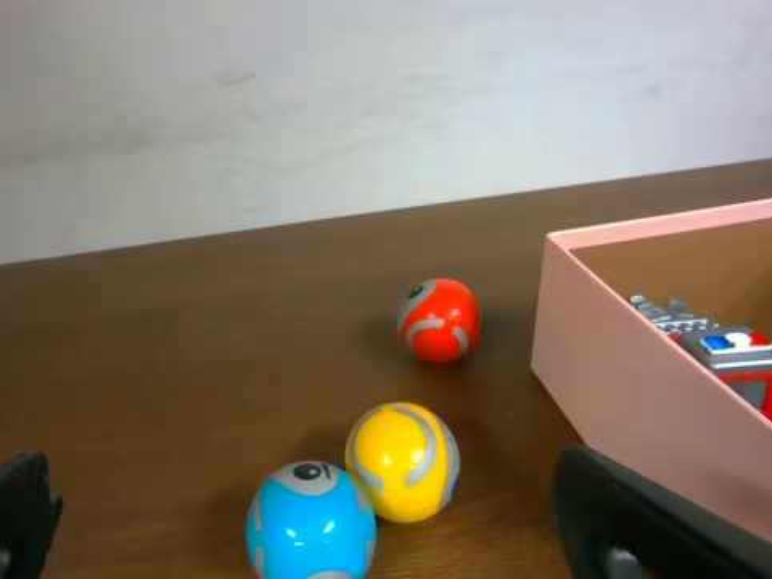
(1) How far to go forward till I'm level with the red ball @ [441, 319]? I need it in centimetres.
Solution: It's 23.4 cm.
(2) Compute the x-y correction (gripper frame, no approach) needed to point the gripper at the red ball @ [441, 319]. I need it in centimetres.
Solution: It's 8.8 cm to the right and 9.8 cm down.
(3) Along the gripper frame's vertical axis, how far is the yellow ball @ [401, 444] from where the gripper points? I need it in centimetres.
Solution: Move 10.4 cm down.
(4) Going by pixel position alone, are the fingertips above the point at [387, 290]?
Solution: No.
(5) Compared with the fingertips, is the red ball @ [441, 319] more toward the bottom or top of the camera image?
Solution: The red ball @ [441, 319] is closer to the top edge than the fingertips.
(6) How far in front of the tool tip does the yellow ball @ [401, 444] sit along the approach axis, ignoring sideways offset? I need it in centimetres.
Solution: 12.1 cm along the approach axis.
